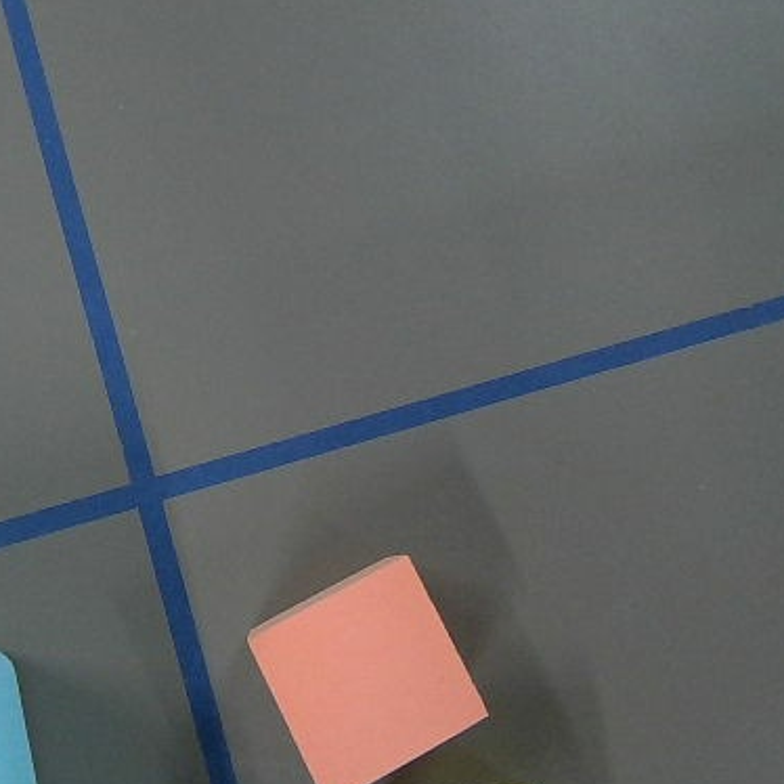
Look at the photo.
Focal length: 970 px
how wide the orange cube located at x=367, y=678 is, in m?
A grasp on the orange cube located at x=367, y=678 requires a jaw opening of about 0.061 m.
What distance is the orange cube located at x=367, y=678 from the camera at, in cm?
The z-distance from the camera to the orange cube located at x=367, y=678 is 33.0 cm.
